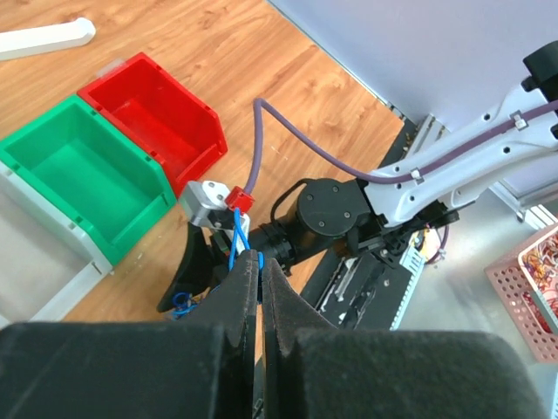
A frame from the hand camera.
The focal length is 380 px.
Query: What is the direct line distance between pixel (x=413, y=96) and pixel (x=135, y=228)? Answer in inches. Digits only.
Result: 27.3
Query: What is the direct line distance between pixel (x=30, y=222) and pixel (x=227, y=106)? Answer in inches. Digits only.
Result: 14.0
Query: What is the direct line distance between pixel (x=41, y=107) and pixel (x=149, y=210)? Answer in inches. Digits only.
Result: 8.9
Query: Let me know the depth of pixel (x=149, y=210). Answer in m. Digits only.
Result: 0.474
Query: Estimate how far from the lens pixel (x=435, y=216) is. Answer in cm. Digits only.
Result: 57.7
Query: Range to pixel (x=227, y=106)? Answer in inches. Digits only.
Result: 25.5
